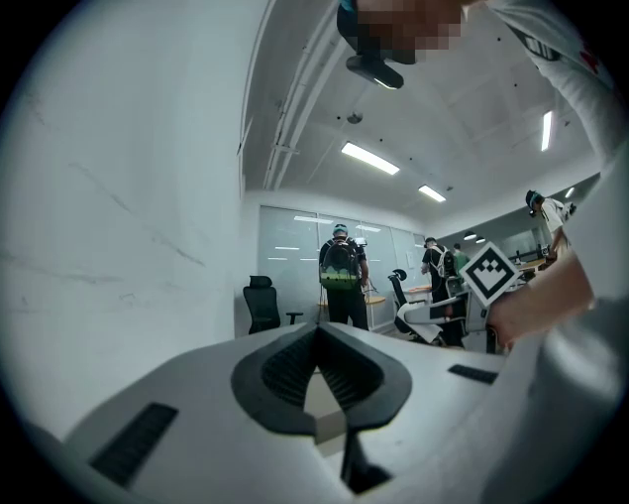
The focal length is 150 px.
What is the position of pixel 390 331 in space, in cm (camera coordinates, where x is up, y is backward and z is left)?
(-164.8, -268.3, -157.1)

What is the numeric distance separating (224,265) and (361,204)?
3.160 metres

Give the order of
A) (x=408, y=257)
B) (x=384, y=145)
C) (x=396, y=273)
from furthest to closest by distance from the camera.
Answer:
(x=408, y=257) > (x=384, y=145) > (x=396, y=273)

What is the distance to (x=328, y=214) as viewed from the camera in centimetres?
288.9

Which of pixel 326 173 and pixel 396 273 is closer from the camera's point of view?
pixel 396 273

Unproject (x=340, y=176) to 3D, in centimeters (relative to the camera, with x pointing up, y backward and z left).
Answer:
(177.4, -324.9, -60.3)

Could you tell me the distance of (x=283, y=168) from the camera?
80.35 inches

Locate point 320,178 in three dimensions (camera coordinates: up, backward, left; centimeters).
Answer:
(158.2, -300.5, -12.8)

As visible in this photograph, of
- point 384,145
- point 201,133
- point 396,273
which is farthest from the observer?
point 384,145

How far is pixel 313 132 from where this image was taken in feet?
7.280

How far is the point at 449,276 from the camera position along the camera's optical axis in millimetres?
1727

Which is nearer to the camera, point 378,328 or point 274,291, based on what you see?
point 274,291

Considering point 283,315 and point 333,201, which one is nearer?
point 283,315

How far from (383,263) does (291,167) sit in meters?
2.874

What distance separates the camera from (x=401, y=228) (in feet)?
12.672

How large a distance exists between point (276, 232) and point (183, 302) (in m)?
2.123

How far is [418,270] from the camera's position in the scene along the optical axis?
12.475ft

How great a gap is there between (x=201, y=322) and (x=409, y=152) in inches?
169.30

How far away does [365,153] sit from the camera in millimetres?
1928

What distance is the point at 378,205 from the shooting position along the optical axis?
364.3cm

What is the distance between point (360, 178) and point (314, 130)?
1.658 metres

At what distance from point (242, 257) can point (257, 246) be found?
0.277m

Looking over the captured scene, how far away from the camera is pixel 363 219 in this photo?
3.262 m
